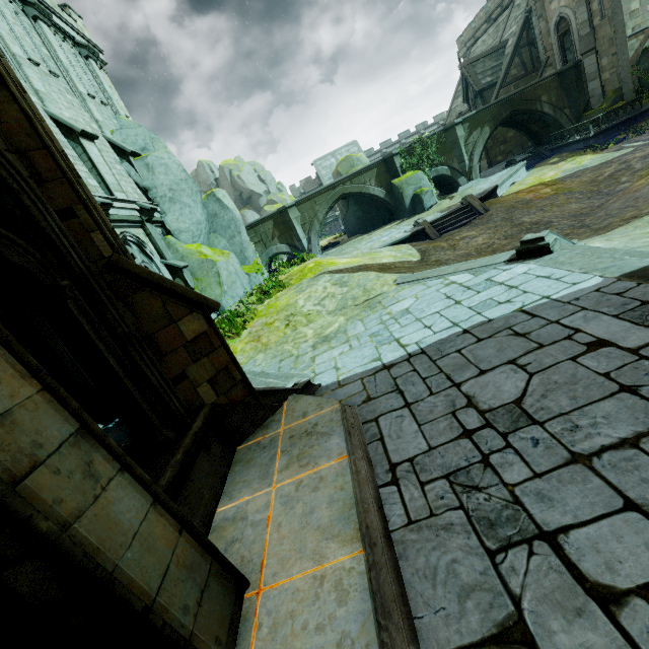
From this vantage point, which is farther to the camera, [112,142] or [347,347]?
[112,142]

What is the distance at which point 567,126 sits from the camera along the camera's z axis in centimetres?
2562

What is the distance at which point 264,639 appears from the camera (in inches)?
92.6

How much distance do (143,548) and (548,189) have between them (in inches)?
876

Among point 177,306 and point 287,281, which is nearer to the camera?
point 177,306

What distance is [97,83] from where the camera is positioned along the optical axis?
15.9m

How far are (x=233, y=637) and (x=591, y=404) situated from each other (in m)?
3.79

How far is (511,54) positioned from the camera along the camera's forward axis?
100 ft

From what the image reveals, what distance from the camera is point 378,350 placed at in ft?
21.3

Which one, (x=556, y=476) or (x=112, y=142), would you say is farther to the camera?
(x=112, y=142)

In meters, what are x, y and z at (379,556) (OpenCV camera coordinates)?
(0.47, 1.96, 2.74)

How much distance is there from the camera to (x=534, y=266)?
6.84m

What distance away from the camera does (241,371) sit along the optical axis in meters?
5.07

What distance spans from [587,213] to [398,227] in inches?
462

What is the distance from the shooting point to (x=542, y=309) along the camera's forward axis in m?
5.22

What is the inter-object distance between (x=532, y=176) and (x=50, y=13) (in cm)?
2779

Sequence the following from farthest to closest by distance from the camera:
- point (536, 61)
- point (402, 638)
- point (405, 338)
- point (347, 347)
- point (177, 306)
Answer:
point (536, 61), point (347, 347), point (405, 338), point (177, 306), point (402, 638)

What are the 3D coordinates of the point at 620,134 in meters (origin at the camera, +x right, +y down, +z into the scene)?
(20.37, -13.10, 22.36)

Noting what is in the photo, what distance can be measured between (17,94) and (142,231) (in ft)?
34.3

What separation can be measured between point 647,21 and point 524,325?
32.4m

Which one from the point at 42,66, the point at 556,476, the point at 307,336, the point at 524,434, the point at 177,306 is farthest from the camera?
the point at 42,66

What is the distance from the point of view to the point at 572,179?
58.5 ft

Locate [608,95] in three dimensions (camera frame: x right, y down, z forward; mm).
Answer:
(20914, -16813, 23859)
